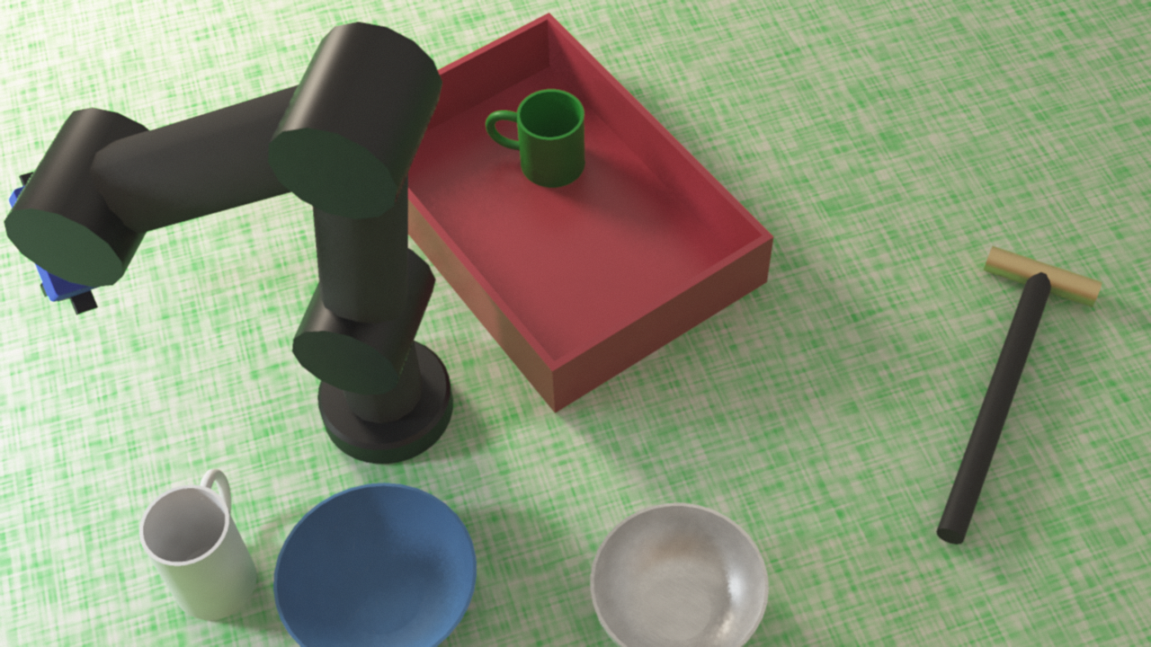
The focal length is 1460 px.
**Does a 10 centimetres opening suffice to grasp the mug located at [191, 536] across its width? Yes or no?**
yes

